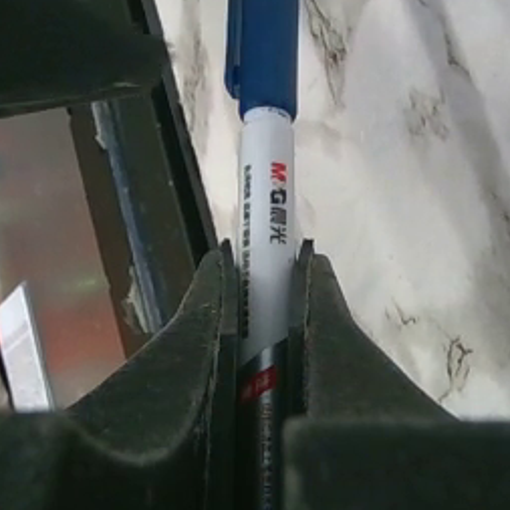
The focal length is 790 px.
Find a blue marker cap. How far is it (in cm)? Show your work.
Location: (261, 63)
Edges: (229, 22), (298, 24)
Size in pixels = √((298 - 229)² + (24 - 22)²) = 69 px
True size ≈ 1.3 cm
Distance from the camera = focal length · true size / size in pixels = 790 · 1.3 / 69 = 14.9 cm
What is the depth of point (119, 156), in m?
0.403
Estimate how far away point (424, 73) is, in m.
0.192
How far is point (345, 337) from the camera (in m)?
0.099
